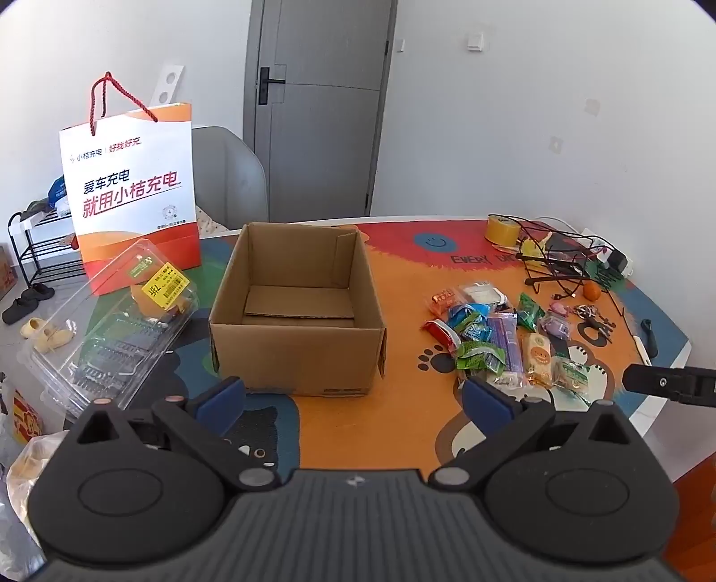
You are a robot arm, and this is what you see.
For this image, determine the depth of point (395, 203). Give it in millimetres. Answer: About 1954 millimetres
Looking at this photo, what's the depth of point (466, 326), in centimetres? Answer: About 41.6 centimetres
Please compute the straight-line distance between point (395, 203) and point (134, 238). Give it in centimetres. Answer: About 171.9 centimetres
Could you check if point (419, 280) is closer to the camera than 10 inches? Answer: No
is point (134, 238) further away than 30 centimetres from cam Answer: Yes
